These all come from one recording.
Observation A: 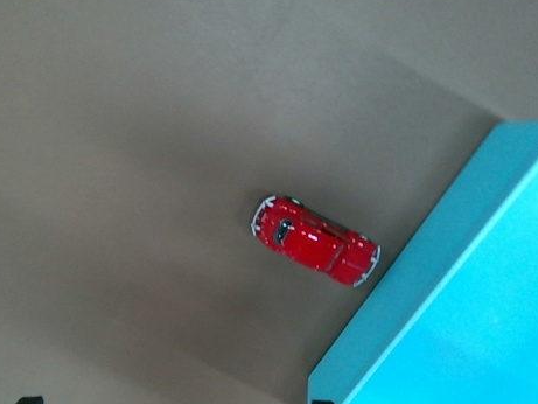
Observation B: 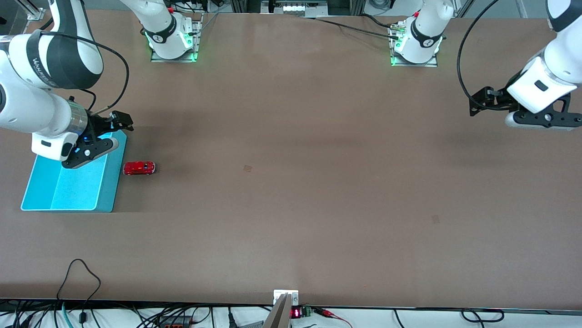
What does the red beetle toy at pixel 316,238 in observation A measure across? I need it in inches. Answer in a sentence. The span of the red beetle toy at pixel 316,238 in observation A from edge to edge is 1.7 inches.
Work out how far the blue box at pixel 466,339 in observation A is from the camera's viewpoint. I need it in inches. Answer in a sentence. Along the camera's viewing axis, the blue box at pixel 466,339 in observation A is 17.0 inches out.
